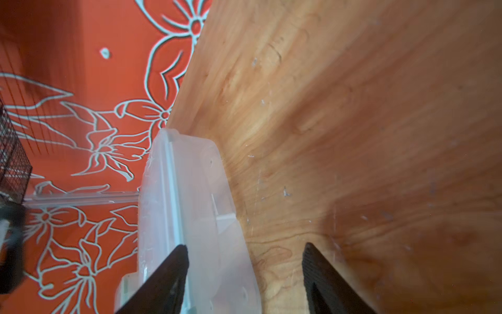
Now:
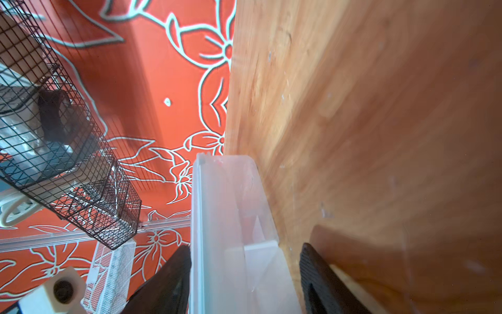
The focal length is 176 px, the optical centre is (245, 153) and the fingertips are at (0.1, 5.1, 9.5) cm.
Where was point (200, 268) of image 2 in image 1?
[176, 240]
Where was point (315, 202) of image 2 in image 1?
[279, 185]
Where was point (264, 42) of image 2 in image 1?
[251, 46]
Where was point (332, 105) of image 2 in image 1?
[306, 123]
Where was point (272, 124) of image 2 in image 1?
[246, 119]
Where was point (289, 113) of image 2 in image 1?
[267, 116]
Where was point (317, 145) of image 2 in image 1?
[288, 147]
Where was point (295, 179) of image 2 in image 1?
[263, 168]
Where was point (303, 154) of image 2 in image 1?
[275, 150]
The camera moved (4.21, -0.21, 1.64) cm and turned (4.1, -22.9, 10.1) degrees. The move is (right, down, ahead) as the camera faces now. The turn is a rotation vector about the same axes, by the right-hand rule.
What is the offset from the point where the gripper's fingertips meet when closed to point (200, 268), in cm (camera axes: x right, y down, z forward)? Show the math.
Same point in image 1: (176, 240)
Lens distortion: small
With the camera's turn undone = (176, 240) rotated by (-4.1, 22.9, -10.1) degrees = (265, 256)
Parallax in x = 265 - 200 = 65 px
Pixels from centre = 265 - 245 = 20 px
Depth = (focal length * move right - pixels from centre * move ahead) / parallax = (176 * 4.21 - 20 * 1.64) / 65 = (740.96 - 32.8) / 65 = 708.16 / 65 = 10.9 cm
Right of the camera ~ -2.8 cm
Down from the camera ~ 6.7 cm
Offset = (right, down, depth) - fingertips = (-2.8, 6.7, 10.9) - (0.1, 5.1, 9.5) = (-2.9, 1.6, 1.4) cm
Between the fingers? no
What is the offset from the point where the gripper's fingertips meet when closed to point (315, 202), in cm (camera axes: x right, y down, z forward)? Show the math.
Same point in image 1: (279, 185)
Lens distortion: small
With the camera's turn undone = (279, 185) rotated by (-4.1, 22.9, -10.1) degrees = (372, 191)
Parallax in x = 372 - 315 = 57 px
Pixels from centre = 372 - 245 = 127 px
Depth = (focal length * move right - pixels from centre * move ahead) / parallax = (176 * 4.21 - 127 * 1.64) / 57 = (740.96 - 208.28) / 57 = 532.68 / 57 = 9.3 cm
Right of the camera ~ 3.7 cm
Down from the camera ~ 2.4 cm
Offset = (right, down, depth) - fingertips = (3.7, 2.4, 9.3) - (0.1, 5.1, 9.5) = (3.6, -2.7, -0.2) cm
Between the fingers? no
